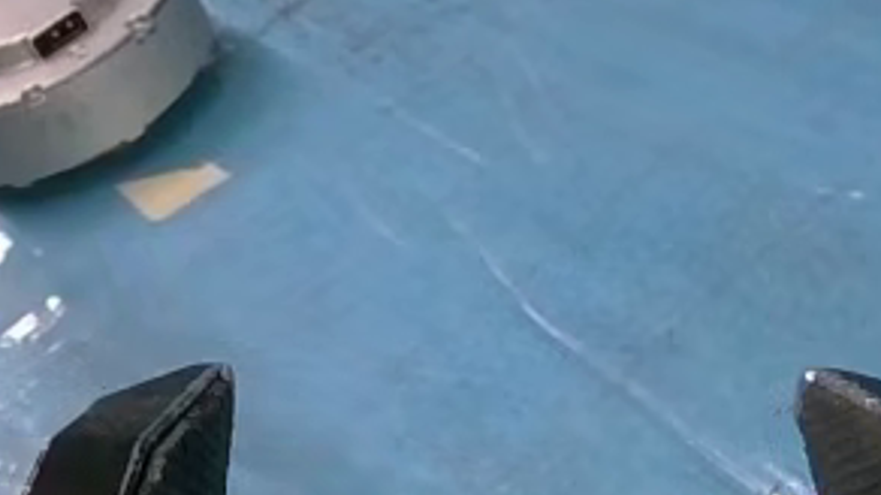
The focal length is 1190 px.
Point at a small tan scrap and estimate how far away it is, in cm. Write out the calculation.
Position in the image: (167, 188)
Endpoints: (133, 205), (227, 174)
Apparent size = √((227 − 133)² + (205 − 174)²) = 99 px
Actual size ≈ 2.9 cm
Distance from the camera = focal length × actual size ÷ apparent size = 1190 × 2.9 ÷ 99 = 34.9 cm
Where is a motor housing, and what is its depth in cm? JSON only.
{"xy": [67, 55], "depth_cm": 33.2}
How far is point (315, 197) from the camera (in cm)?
31.6
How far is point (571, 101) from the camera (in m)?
0.307
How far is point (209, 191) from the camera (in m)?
0.336
